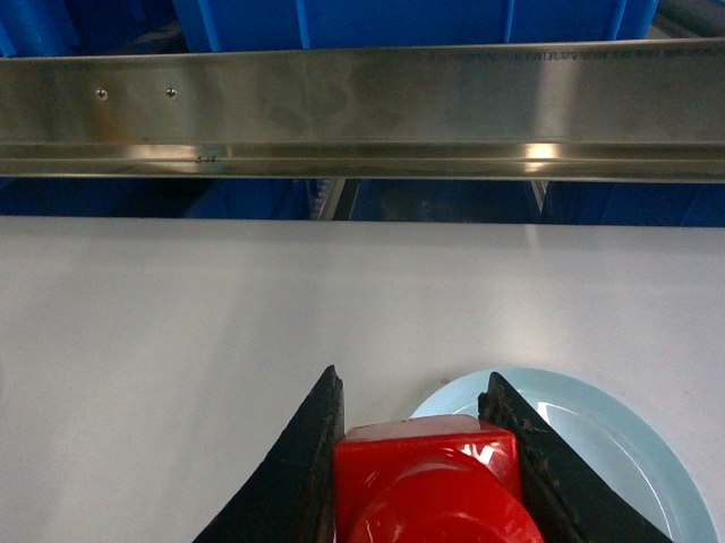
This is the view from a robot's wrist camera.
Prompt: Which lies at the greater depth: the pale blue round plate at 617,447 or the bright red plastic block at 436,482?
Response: Farther: the pale blue round plate

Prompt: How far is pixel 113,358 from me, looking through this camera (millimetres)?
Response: Its depth is about 368 millimetres.

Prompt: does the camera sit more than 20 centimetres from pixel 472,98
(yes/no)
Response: yes

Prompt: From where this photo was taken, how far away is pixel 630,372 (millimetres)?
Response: It's roughly 329 millimetres from the lens.

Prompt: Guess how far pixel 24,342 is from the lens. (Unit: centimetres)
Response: Looks like 38.4 centimetres.

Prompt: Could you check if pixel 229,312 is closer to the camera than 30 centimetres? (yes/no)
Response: no

